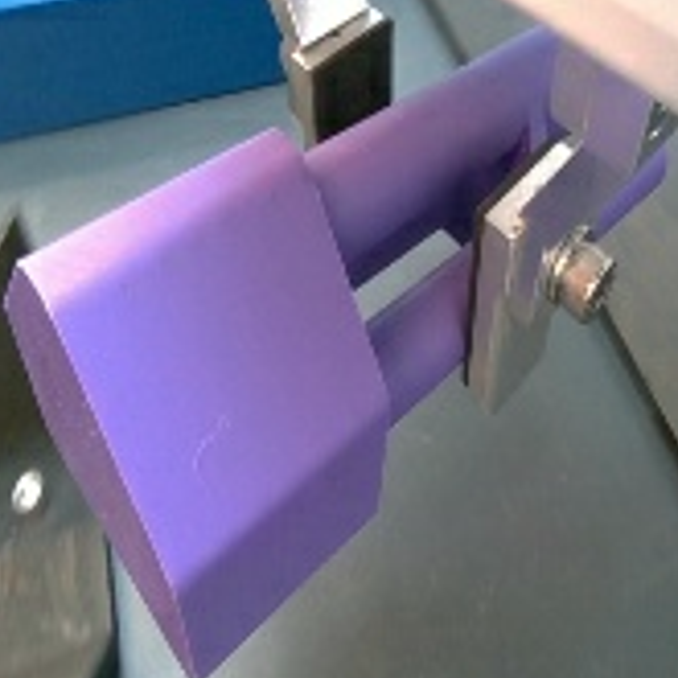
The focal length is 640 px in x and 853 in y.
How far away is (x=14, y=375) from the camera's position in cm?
22.6

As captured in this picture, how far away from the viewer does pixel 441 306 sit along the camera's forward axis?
13.6 centimetres

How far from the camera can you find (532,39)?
0.485 feet

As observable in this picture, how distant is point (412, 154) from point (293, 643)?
0.130 m

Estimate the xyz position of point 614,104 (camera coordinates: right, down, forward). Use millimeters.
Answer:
(47, -30, 108)

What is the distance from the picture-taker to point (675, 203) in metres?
0.249

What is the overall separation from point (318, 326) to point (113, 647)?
0.455 feet

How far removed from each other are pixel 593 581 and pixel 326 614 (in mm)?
92

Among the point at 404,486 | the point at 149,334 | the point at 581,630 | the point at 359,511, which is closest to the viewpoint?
the point at 149,334

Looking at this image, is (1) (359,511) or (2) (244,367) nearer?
(2) (244,367)

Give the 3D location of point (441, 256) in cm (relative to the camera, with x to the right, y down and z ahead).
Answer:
(4.7, -2.8, 29.4)

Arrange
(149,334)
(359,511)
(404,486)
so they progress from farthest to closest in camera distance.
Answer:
(404,486) → (359,511) → (149,334)

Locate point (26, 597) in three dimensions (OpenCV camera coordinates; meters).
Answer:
(-0.101, 0.063, 0.210)

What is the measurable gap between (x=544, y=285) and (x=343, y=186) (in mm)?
41

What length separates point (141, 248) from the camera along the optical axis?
3.73 inches

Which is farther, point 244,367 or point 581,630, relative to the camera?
point 581,630

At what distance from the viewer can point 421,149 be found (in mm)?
129

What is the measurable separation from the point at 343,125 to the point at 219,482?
0.090 metres

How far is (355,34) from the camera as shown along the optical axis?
6.00 inches

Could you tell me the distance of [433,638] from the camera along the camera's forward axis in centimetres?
20.3

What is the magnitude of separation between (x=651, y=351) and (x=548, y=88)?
13.2cm

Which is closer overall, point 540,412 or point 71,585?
point 71,585

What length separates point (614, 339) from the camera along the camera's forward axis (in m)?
0.265
